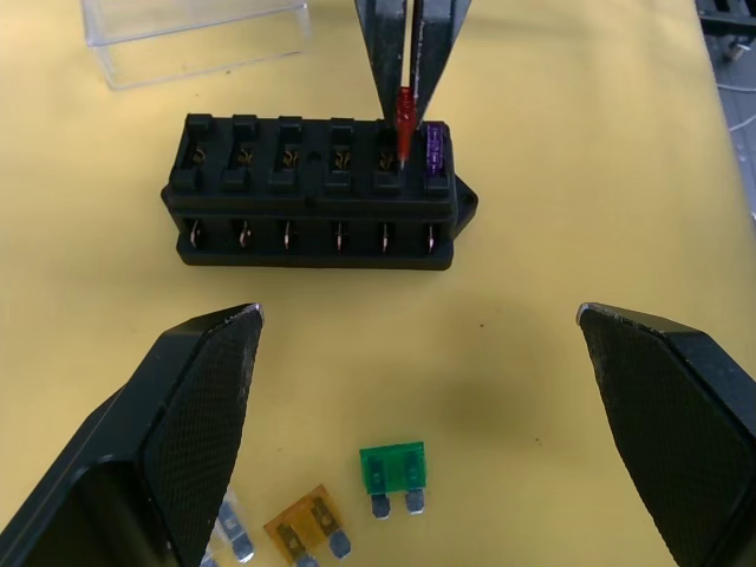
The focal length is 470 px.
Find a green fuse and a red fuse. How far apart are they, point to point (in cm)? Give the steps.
Green fuse: pixel (392, 467), depth ≈ 12.2 cm
Red fuse: pixel (405, 105), depth ≈ 12.9 cm
Difference in the image plane ≈ 9.7 cm
Depth difference = 12.9 − 12.2 = 0.7 cm
Straight-line distance = √(difference in the image plane² + depth difference²) = √(9.7² + 0.7²) = 9.7 cm
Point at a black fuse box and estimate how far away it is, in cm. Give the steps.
Pixel: (292, 191)
Edges: (163, 189), (475, 195)
Apparent size = √((475 − 163)² + (195 − 189)²) = 312 px
True size ≈ 9.8 cm
Depth = focal length × true size / apparent size = 470 × 9.8 / 312 = 14.8 cm
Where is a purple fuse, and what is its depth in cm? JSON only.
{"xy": [434, 150], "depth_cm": 13.8}
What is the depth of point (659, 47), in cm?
20.3
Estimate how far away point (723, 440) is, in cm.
6.0
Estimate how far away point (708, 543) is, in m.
0.06
